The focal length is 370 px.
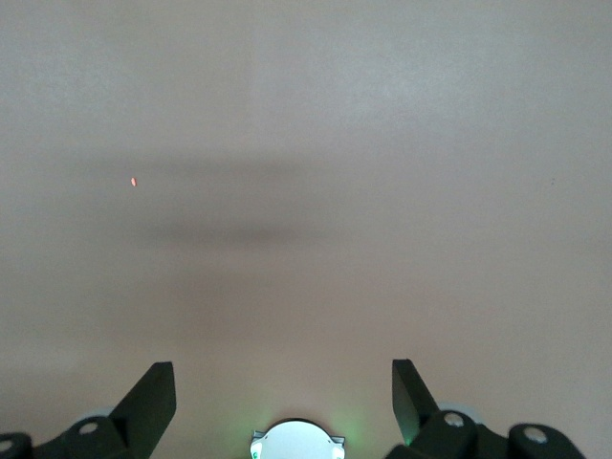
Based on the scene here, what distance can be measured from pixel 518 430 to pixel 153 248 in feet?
2.072

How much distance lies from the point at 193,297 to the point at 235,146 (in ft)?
0.923

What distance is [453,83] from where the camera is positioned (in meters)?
0.537

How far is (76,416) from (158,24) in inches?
30.32

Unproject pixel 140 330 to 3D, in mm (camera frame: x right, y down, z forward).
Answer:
(-316, 187, 691)

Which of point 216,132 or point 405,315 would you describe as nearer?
point 216,132

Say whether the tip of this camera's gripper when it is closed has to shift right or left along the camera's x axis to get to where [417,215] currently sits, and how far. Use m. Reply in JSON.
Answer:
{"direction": "right", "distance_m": 0.187}

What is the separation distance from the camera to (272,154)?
58.2cm

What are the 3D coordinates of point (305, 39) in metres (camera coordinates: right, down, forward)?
(-0.004, -0.276, 0.530)

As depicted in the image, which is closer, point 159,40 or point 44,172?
point 159,40

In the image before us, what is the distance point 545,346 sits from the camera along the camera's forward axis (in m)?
0.656

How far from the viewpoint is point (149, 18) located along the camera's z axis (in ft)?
1.746

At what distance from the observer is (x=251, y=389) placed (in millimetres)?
717

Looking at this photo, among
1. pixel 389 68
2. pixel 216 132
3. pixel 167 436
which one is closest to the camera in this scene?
pixel 389 68

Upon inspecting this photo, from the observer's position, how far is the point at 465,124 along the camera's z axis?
55.3cm

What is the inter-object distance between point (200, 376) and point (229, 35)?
0.601 metres

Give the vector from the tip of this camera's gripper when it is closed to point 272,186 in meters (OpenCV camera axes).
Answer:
(-0.048, -0.131, 0.433)

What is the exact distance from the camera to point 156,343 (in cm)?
69.8

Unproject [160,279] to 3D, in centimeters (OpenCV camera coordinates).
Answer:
(-26.4, 8.7, 65.7)

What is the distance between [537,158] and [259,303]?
0.510m

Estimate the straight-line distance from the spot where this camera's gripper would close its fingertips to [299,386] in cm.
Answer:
59.6

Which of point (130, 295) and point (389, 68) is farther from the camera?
point (130, 295)

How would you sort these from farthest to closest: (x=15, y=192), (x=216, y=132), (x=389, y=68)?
(x=15, y=192) > (x=216, y=132) > (x=389, y=68)

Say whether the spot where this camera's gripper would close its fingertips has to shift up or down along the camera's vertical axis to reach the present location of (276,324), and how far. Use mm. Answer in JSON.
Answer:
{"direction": "down", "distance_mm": 110}

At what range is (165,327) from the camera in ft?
2.250

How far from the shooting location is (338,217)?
1.988ft

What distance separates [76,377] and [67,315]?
0.141 m
